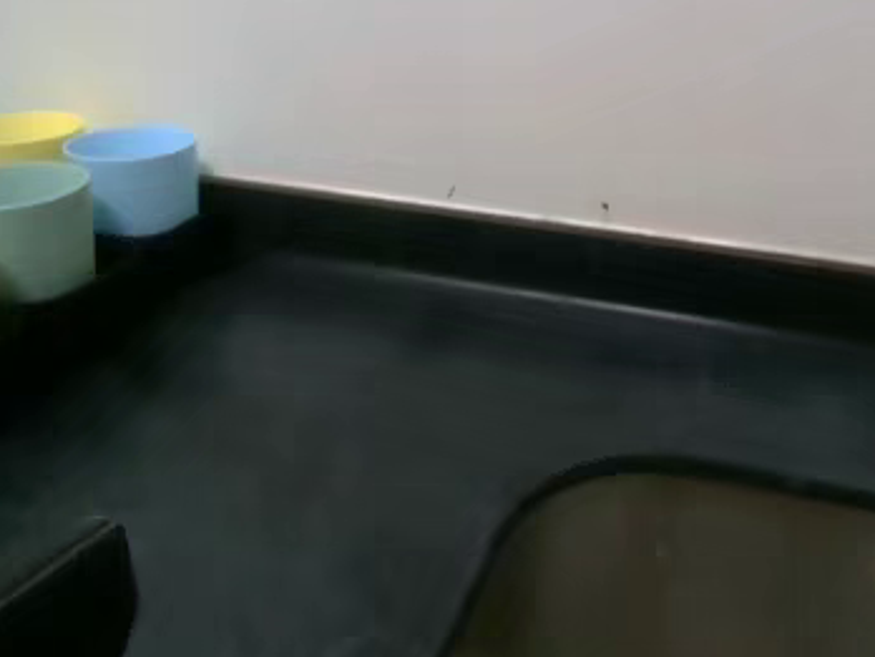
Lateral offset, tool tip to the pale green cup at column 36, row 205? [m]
Probably 0.259 m left.
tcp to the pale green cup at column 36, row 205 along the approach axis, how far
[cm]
Roughly 31.4 cm.
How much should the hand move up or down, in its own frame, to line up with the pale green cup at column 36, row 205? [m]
It's 0.082 m down in the gripper's frame.
